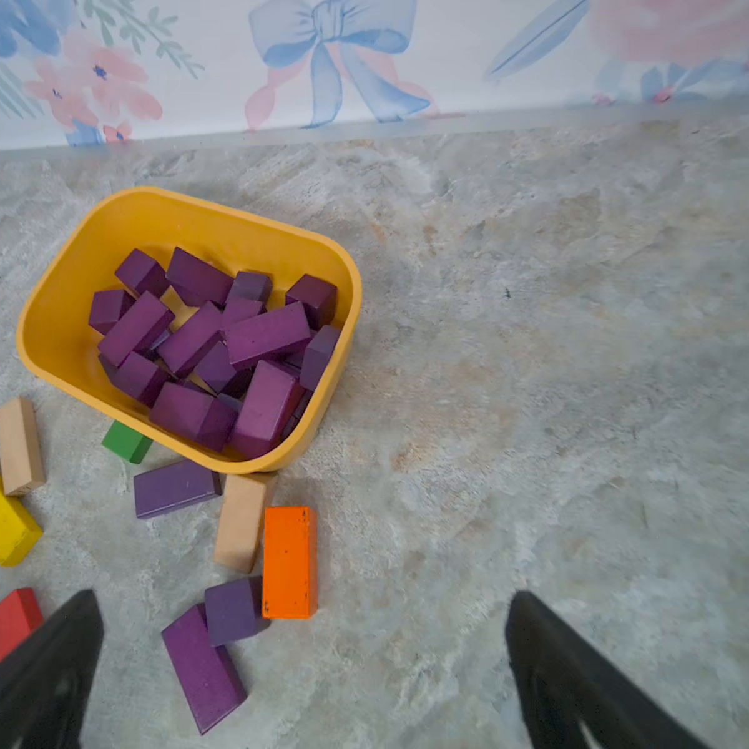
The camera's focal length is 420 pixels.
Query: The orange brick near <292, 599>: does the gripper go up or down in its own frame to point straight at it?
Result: down
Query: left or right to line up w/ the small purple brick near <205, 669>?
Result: left
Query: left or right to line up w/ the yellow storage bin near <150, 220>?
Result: left
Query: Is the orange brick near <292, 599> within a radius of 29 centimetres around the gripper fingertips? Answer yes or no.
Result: yes
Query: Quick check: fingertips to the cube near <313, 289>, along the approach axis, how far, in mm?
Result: ~230 millimetres
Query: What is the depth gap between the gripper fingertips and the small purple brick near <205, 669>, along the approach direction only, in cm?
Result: ~9.4 centimetres
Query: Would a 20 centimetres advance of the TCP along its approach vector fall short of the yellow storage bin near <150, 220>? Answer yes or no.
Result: yes
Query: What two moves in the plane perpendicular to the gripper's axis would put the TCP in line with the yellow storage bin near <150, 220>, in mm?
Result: left: 140 millimetres / up: 37 millimetres
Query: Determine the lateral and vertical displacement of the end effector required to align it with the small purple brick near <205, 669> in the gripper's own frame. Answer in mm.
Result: left: 68 millimetres / down: 181 millimetres
